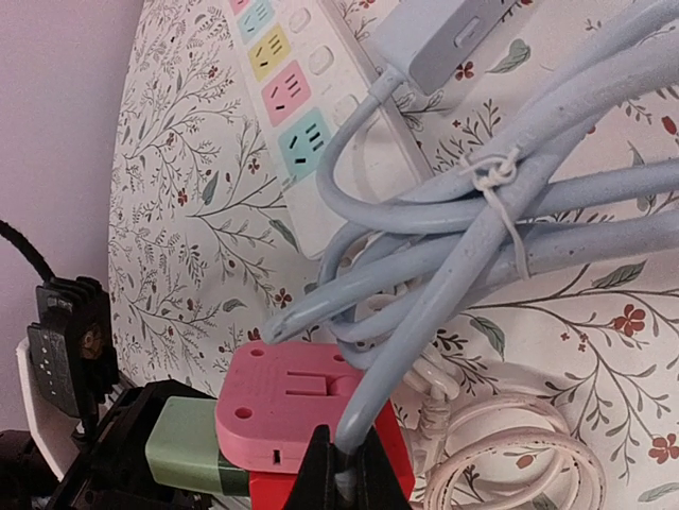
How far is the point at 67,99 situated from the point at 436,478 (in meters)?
0.646

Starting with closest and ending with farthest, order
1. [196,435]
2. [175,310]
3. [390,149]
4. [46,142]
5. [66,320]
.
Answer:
[66,320]
[196,435]
[390,149]
[175,310]
[46,142]

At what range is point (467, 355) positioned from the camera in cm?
17.7

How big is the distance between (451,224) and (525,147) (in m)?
0.022

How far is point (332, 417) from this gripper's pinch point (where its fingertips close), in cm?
2.3

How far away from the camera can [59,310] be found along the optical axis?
0.336 feet

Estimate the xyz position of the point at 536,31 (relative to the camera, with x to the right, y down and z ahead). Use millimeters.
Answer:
(103, -117, 147)

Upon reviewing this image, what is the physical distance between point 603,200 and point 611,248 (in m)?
0.010

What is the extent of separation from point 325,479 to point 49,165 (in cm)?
58.1

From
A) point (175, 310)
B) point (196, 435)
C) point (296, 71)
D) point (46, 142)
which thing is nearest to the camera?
point (196, 435)

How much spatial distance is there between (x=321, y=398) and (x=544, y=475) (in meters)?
0.133

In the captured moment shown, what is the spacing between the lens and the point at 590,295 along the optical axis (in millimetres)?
141

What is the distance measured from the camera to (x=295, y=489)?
6.3cm

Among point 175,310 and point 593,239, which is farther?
point 175,310

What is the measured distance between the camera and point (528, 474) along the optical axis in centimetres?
15.3

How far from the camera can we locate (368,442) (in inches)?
3.14

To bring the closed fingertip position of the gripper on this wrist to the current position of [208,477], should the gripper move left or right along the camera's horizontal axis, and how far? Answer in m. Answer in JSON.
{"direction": "left", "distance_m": 0.053}

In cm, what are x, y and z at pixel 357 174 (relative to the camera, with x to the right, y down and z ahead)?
(0.8, -3.9, 17.8)

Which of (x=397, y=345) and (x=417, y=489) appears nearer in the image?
(x=397, y=345)

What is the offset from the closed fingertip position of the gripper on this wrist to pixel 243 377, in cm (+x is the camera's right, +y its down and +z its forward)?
(-3.9, -0.4, 3.9)

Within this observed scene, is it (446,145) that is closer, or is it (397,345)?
(397,345)

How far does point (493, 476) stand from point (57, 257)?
0.593 m

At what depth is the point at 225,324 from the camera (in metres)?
0.293

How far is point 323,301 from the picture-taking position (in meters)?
0.098

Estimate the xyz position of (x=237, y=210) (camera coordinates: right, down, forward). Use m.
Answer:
(-0.083, -0.034, 0.280)

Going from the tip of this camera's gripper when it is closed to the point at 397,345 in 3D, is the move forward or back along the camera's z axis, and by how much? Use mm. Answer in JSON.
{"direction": "back", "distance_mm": 24}

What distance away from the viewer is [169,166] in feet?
1.148
